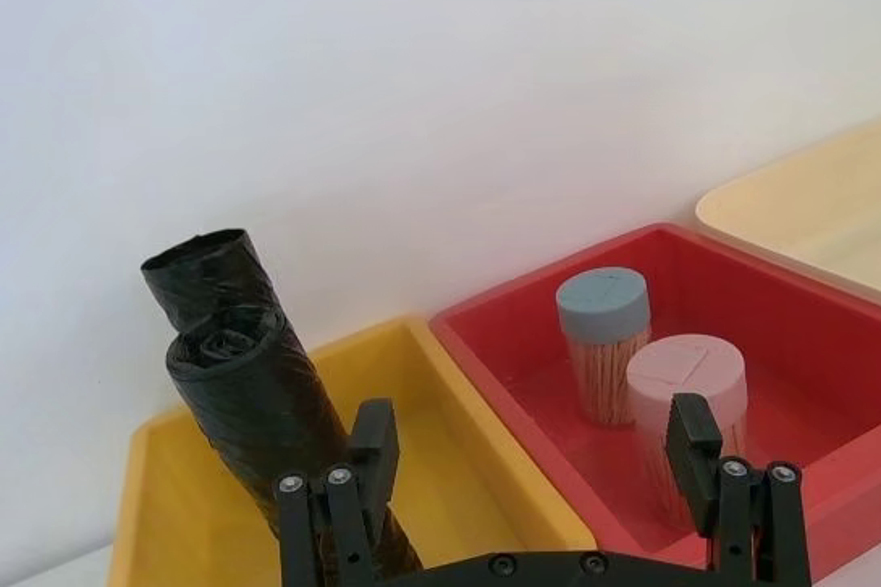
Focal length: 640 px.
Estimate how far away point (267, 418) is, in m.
0.210
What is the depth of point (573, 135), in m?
0.413
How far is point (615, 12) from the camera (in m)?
0.391
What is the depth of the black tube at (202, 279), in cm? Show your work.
Actual size: about 4.8 cm
Edge pixels: (152, 293), (258, 264)
Size in pixels = sqrt((258 - 152)^2 + (293 - 264)^2) = 110 px
Depth = focal length * actual size / size in pixels = 640 * 4.8 / 110 = 27.9 cm
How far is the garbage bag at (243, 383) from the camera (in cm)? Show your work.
Actual size: about 4.0 cm
Edge pixels: (191, 410), (305, 352)
Size in pixels = sqrt((305 - 191)^2 + (410 - 352)^2) = 128 px
Depth = focal length * actual size / size in pixels = 640 * 4.0 / 128 = 20.0 cm
